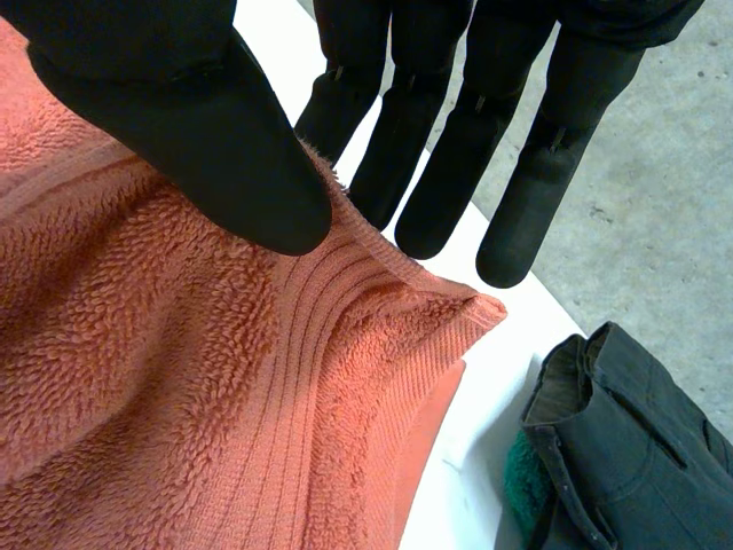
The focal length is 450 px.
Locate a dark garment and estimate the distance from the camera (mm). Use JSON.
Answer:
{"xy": [619, 447], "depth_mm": 196}

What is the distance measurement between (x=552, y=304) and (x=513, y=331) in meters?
0.18

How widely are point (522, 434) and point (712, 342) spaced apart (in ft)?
1.29

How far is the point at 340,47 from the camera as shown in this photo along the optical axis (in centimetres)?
12.1

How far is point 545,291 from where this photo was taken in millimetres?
575

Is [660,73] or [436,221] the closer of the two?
[436,221]

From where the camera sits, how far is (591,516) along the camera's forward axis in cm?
19.2

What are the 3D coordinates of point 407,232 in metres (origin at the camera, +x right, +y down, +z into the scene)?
(0.013, -0.011, 0.130)

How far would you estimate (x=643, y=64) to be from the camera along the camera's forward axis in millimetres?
467

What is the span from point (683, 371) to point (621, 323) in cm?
9.0

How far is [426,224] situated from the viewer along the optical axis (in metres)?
0.13

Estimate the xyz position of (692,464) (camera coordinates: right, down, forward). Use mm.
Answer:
(157, 92, 213)

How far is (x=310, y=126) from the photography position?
0.13 metres

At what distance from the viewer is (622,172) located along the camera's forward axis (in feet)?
1.66

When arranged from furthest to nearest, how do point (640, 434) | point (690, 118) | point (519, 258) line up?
1. point (690, 118)
2. point (640, 434)
3. point (519, 258)

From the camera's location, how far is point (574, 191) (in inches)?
21.13

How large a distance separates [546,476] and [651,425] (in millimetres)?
57

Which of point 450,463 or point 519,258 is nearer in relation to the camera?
point 519,258
